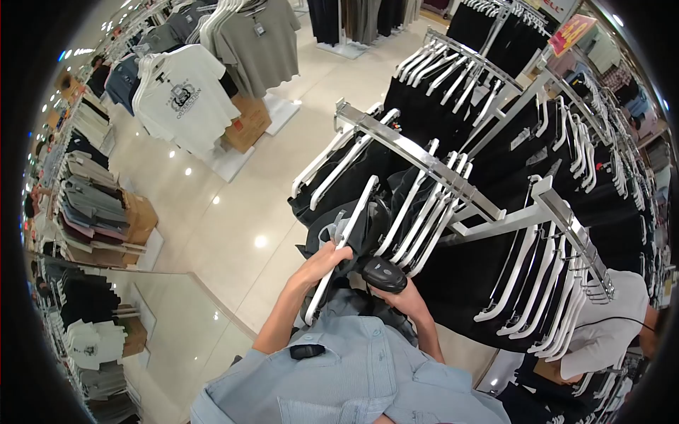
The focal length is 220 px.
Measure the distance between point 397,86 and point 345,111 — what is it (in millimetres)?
364

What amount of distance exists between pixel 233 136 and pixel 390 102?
1.401 m

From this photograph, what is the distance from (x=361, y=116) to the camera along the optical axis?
0.400m

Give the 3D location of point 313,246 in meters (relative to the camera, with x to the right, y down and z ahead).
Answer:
(-0.106, 0.082, 0.562)

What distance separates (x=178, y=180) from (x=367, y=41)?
2.844m

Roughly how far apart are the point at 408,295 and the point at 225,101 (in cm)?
140.1

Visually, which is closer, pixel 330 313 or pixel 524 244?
pixel 524 244

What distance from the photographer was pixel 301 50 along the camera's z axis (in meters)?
2.083

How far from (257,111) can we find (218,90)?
616 mm

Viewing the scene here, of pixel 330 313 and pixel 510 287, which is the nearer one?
pixel 510 287

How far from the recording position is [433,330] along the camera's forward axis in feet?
1.289

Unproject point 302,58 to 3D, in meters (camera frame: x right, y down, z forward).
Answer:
(-0.625, -1.881, 2.080)

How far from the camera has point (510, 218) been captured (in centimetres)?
34.0

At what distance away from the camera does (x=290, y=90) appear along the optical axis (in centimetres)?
191.4

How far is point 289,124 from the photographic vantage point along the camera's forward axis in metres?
1.870

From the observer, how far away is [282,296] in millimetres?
375

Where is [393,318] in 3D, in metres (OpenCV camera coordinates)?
(0.103, 0.269, 0.515)

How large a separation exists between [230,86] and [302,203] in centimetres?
123.7

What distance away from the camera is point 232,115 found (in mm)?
1200

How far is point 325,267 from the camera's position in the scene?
1.259 feet
